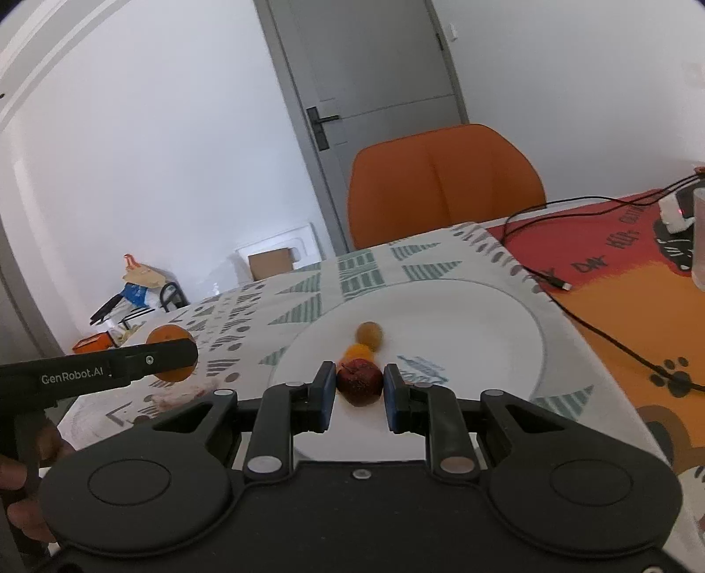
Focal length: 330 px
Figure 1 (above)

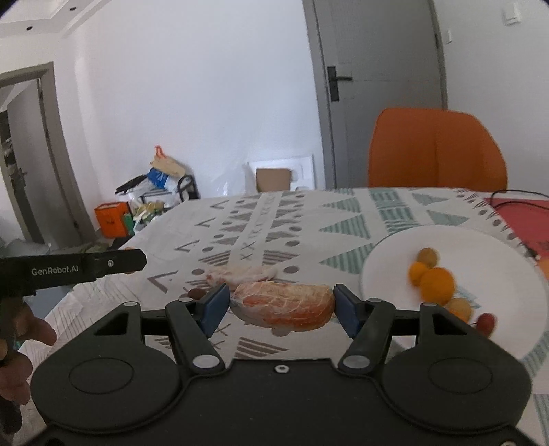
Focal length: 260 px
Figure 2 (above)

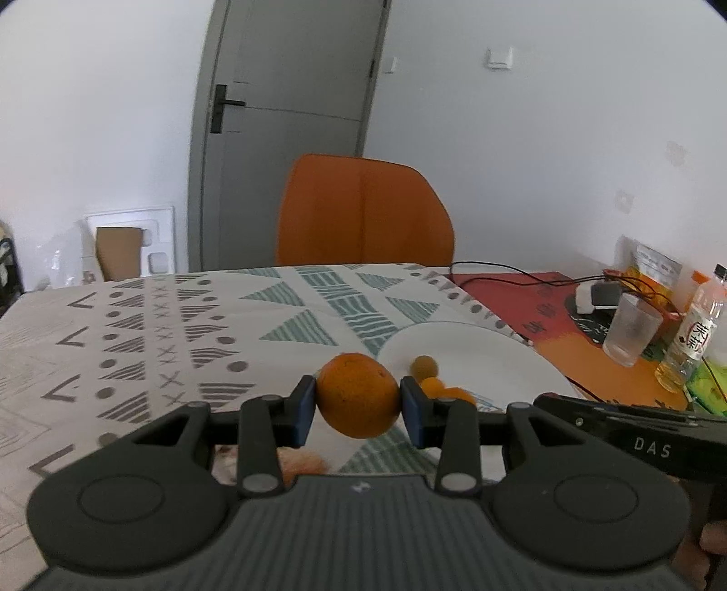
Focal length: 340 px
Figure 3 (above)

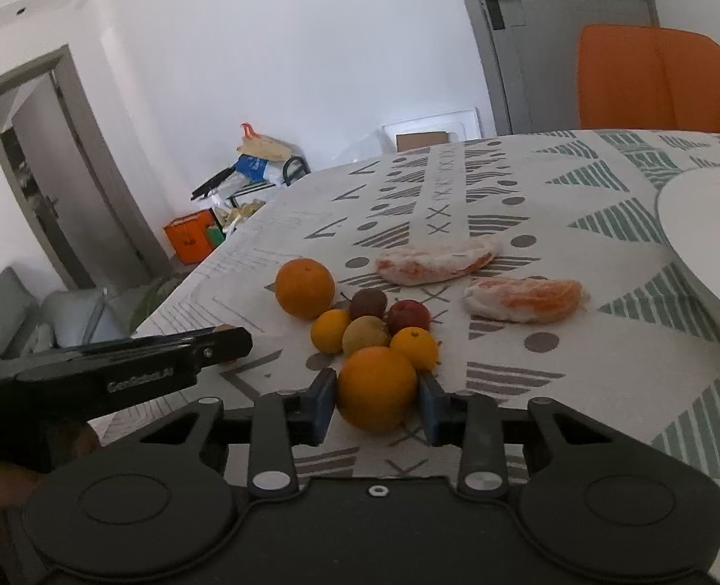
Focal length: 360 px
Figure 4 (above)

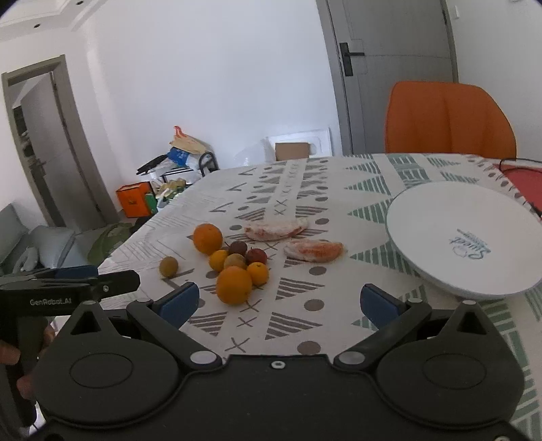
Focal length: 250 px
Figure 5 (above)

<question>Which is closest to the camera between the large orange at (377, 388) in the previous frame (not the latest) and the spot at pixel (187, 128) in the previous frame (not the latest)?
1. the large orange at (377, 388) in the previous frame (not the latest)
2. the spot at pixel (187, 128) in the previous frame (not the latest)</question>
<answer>1</answer>
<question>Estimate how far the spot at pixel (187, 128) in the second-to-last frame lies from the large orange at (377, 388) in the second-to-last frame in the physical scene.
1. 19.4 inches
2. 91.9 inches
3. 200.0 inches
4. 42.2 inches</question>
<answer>2</answer>
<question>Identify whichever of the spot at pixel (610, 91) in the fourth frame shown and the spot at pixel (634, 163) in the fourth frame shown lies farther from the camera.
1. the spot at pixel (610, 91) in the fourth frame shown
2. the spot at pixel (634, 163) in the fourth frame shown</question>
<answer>1</answer>
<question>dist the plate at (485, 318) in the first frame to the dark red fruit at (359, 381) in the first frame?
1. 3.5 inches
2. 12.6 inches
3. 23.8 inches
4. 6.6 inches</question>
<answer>4</answer>
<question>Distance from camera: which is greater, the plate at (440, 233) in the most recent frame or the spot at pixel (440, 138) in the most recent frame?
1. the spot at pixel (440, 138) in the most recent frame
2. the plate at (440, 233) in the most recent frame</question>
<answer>1</answer>
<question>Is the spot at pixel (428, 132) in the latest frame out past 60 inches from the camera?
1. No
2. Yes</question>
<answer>1</answer>
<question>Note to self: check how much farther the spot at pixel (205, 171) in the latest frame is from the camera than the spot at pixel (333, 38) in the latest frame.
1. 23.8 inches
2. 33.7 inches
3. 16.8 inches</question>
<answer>1</answer>
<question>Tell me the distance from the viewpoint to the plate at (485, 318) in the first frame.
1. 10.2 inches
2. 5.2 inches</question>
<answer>1</answer>
